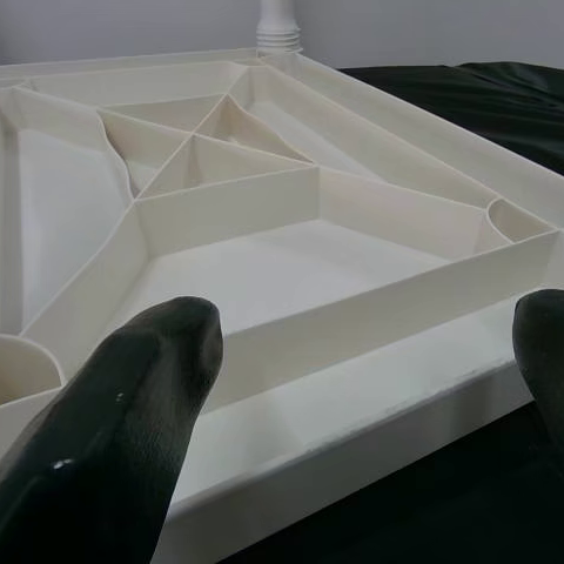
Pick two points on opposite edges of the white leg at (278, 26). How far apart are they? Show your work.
Physical size ≈ 4.6 cm
Endpoints: (259, 26), (297, 26)
Size in the image = 297 − 259 = 38 px
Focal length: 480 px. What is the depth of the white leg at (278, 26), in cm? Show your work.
Depth = focal length × physical size ÷ size in the image = 480 × 4.6 ÷ 38 = 58.1 cm
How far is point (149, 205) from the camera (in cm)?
20.4
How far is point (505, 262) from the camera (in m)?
0.178
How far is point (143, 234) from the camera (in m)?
0.209
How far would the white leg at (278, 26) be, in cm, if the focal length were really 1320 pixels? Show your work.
Depth = focal length × physical size ÷ size in the image = 1320 × 4.6 ÷ 38 = 159.8 cm
